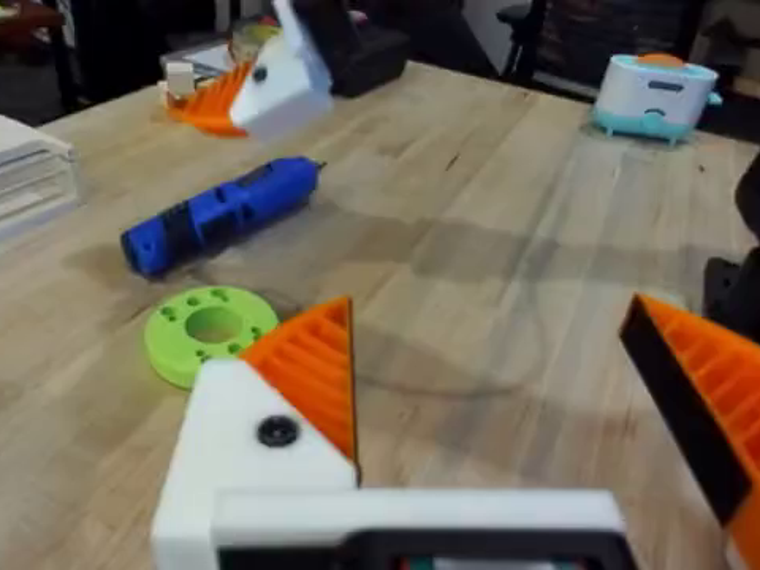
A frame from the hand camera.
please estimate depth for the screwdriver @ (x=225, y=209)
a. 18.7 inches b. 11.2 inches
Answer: a
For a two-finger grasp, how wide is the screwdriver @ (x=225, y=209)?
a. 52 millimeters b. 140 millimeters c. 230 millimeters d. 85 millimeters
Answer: a
